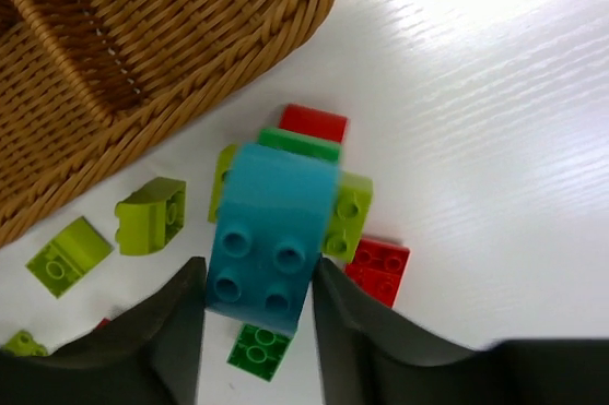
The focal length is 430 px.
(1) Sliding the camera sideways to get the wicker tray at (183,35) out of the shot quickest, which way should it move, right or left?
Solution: right
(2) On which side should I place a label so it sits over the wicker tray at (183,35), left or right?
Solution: left
